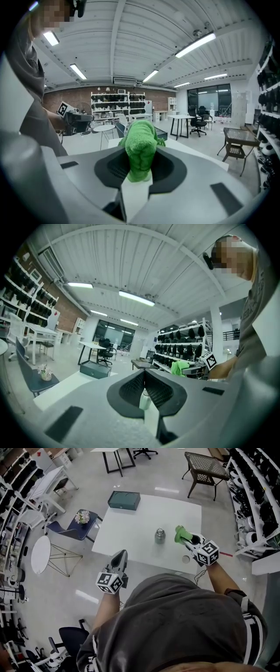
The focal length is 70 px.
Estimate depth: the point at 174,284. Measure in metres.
1.5 metres
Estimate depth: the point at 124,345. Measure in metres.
4.9 metres
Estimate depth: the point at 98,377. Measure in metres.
0.4 metres
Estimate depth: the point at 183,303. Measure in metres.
2.0 metres
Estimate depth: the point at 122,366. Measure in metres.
2.9 metres
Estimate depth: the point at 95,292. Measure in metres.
2.4 metres
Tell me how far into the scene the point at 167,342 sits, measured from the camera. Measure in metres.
2.5 metres
